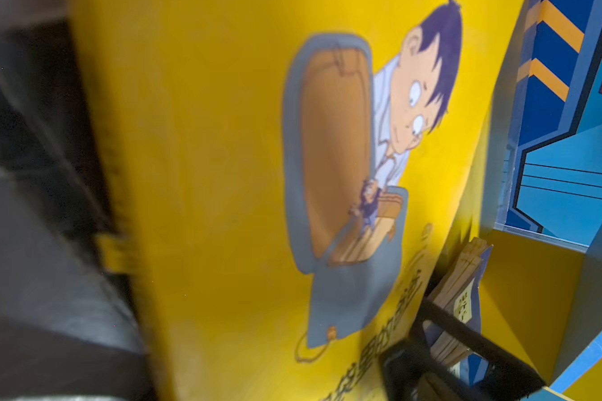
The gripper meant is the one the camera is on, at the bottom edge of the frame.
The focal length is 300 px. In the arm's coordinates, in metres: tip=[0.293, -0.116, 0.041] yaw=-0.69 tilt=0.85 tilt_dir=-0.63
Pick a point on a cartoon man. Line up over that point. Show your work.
Cartoon man: at (413, 85)
Spot straight below the gripper: (282, 383)
Gap right in the image ≈ 0.053 m
Gap up in the image ≈ 0.082 m
Image right, in the arm's axes = (cos(yaw), sin(yaw)) = (cos(-0.69), sin(-0.69)) = (0.771, -0.637)
Image up, in the arm's axes = (-sin(yaw), cos(yaw)) = (0.637, 0.771)
Move = gap right × image right + gap up × image up = 0.053 × (0.771, -0.637) + 0.082 × (0.637, 0.771) = (0.093, 0.029) m
Goal = tip + move = (0.293, -0.116) + (0.093, 0.029) = (0.386, -0.087) m
Length of the move = √(0.093² + 0.029²) = 0.097 m
Lined up already (within 0.02 m)? 0.097 ≥ 0.02, so no
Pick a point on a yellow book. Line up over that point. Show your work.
Yellow book: at (290, 85)
Spot straight below the gripper: (282, 383)
Gap right in the image ≈ 0.002 m
Gap up in the image ≈ 0.084 m
Image right, in the arm's axes = (cos(yaw), sin(yaw)) = (cos(-0.69), sin(-0.69)) = (0.771, -0.637)
Image up, in the arm's axes = (-sin(yaw), cos(yaw)) = (0.637, 0.771)
Move = gap right × image right + gap up × image up = 0.002 × (0.771, -0.637) + 0.084 × (0.637, 0.771) = (0.055, 0.063) m
Goal = tip + move = (0.293, -0.116) + (0.055, 0.063) = (0.348, -0.053) m
Length of the move = √(0.055² + 0.063²) = 0.084 m
Lined up already (within 0.02 m)? 0.084 ≥ 0.02, so no
